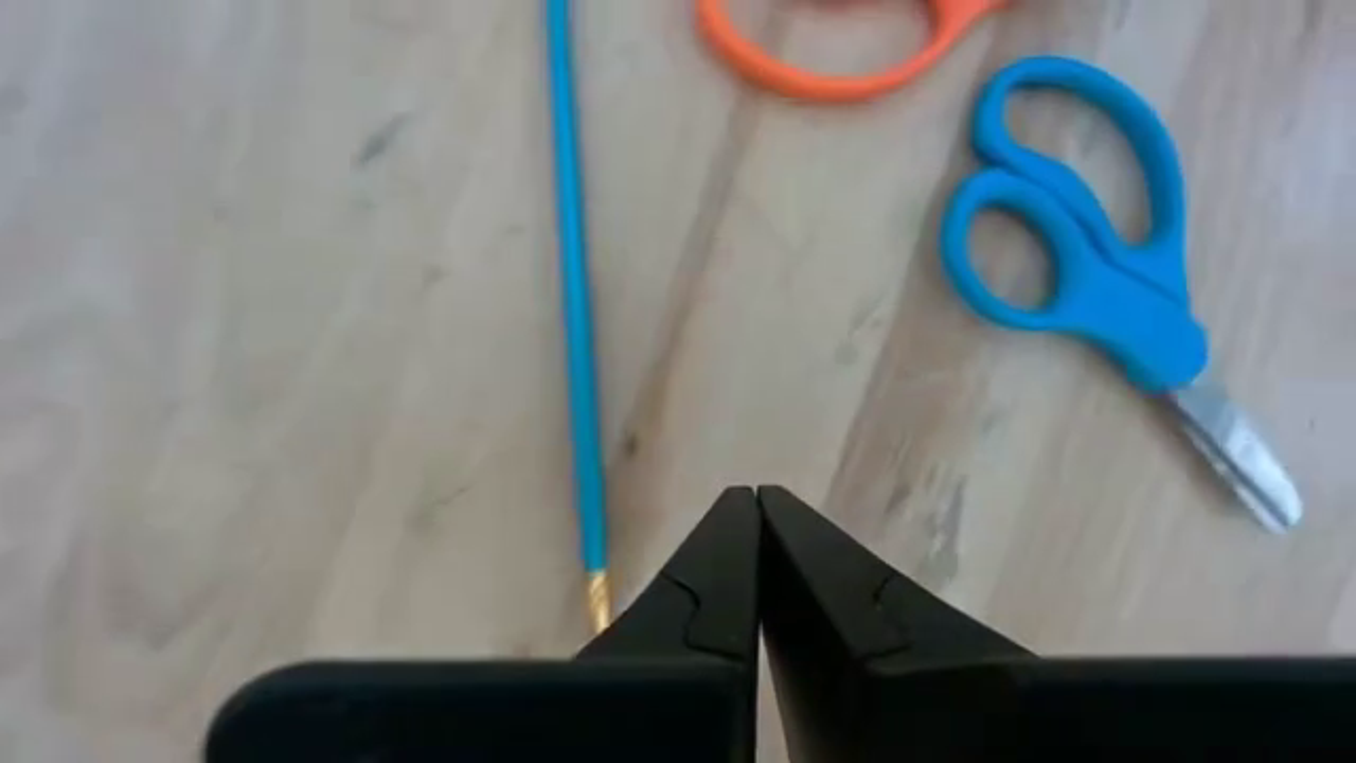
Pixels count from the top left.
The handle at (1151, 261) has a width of 2.8 cm.
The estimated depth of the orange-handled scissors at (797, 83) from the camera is 13.6 cm.
